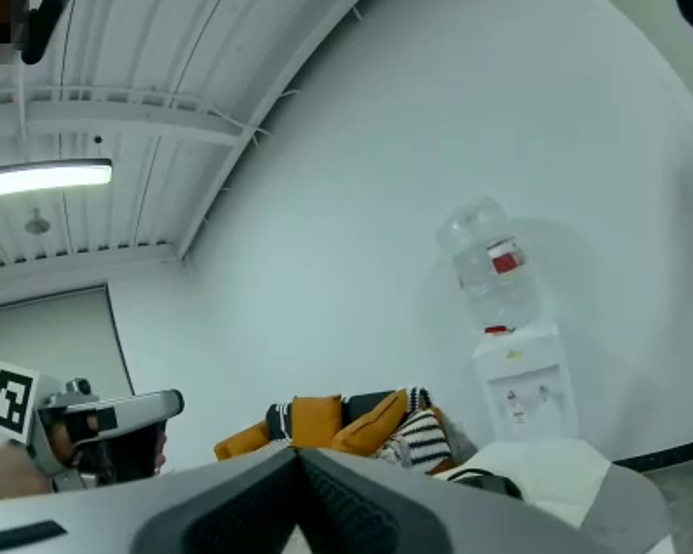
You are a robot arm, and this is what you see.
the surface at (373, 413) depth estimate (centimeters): 111.8
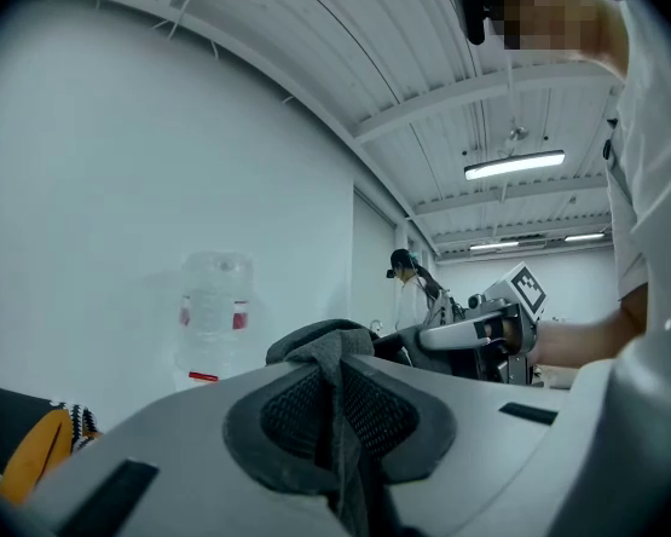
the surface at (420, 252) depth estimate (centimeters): 400.7
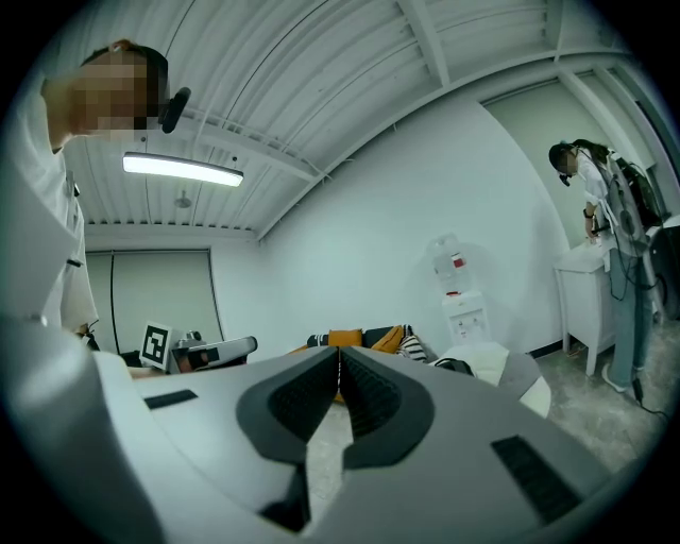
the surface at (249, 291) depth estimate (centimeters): 278.5
